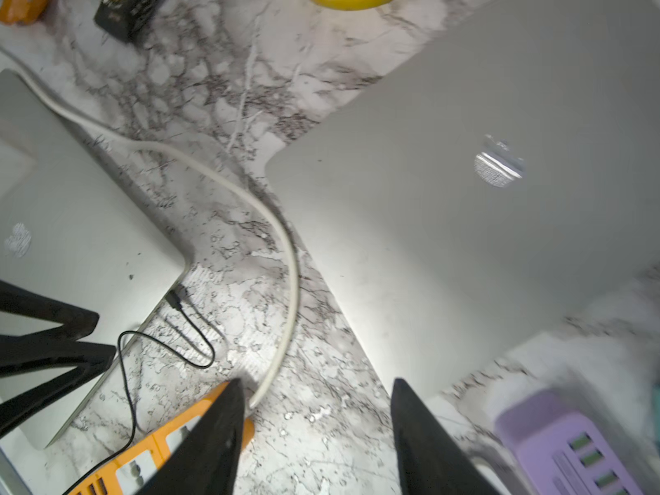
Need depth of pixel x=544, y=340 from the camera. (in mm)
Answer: 207 millimeters.
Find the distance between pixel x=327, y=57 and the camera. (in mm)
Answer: 245 millimeters.
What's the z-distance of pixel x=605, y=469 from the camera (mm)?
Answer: 176 millimeters.
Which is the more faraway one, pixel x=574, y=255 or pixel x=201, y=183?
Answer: Pixel x=201, y=183.
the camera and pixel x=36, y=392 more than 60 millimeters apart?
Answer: Yes.
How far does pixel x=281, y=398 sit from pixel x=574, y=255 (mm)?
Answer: 247 millimeters.
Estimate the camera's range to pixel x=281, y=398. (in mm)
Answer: 234 millimeters.
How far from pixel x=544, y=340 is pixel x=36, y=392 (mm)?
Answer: 304 millimeters.
